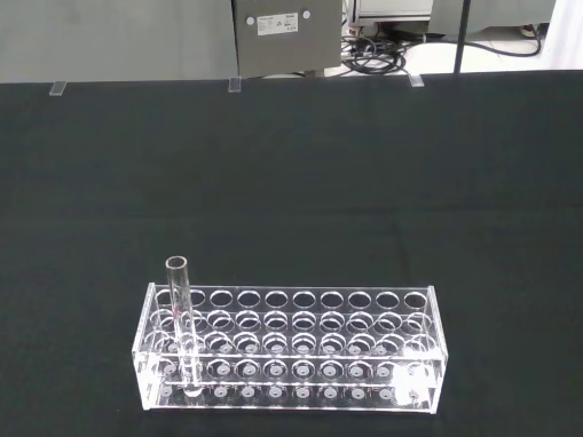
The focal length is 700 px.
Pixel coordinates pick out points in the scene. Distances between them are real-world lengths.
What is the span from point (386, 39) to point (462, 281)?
1728mm

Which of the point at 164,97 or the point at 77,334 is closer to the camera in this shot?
the point at 77,334

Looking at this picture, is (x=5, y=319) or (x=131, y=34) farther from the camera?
(x=131, y=34)

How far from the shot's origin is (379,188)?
85.0cm

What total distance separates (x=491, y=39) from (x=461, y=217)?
1.669 metres

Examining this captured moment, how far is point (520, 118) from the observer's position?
978 millimetres

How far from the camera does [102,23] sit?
67.88 inches

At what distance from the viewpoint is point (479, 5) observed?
2.154 metres

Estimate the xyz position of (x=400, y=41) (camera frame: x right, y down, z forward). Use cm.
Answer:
(35.4, -57.7, 231.7)

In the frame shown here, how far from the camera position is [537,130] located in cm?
95.4

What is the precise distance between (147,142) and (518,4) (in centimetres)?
160.0

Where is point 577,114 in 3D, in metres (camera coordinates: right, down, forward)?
(0.394, -0.143, 0.986)

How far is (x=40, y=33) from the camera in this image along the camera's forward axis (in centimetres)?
170.8

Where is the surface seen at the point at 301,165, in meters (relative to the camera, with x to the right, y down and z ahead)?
(0.013, -0.068, 0.888)

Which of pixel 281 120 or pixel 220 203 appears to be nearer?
pixel 220 203

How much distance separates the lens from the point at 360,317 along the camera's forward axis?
0.620 metres

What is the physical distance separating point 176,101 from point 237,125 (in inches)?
4.43

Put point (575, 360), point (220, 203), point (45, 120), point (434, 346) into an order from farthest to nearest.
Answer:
point (45, 120), point (220, 203), point (575, 360), point (434, 346)

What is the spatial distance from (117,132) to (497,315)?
1.808 feet

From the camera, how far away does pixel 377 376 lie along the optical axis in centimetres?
59.4

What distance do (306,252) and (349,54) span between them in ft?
5.276

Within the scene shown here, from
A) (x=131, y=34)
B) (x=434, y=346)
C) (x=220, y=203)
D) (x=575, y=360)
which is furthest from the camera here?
(x=131, y=34)

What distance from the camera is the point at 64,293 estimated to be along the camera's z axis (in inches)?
27.79
